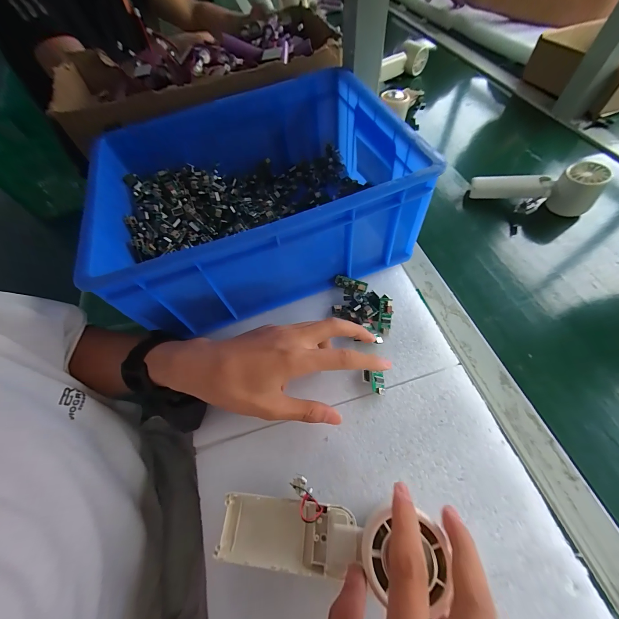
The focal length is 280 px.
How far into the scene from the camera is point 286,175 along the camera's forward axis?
44.9cm

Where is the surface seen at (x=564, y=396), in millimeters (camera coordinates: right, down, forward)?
(275, 93, 298)

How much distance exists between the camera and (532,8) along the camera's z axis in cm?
69.5

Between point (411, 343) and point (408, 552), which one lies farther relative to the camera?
point (411, 343)

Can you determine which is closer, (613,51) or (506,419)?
(506,419)

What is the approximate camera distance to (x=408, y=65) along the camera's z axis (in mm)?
632

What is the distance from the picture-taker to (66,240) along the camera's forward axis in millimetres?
1718

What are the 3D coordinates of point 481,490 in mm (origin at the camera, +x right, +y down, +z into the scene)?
(144, 151, 230)

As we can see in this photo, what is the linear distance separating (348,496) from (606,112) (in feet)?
2.590

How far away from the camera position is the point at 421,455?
247 millimetres

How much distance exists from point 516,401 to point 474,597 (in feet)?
0.695

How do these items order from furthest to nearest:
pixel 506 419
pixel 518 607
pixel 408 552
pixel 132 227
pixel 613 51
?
pixel 613 51
pixel 132 227
pixel 506 419
pixel 518 607
pixel 408 552

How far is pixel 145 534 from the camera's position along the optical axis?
27.6cm

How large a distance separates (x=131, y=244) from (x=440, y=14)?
107.5 cm

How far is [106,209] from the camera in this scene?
1.021ft

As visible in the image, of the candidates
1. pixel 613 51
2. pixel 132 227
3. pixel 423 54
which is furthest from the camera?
pixel 423 54

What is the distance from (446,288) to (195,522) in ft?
1.453

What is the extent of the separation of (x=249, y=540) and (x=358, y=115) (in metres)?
0.465

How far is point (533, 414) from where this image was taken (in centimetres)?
28.1

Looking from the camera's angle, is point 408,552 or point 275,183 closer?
point 408,552

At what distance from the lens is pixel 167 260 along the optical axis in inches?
9.09

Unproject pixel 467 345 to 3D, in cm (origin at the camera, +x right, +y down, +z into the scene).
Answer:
(18.5, 4.2, 32.4)

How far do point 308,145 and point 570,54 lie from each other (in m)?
0.638
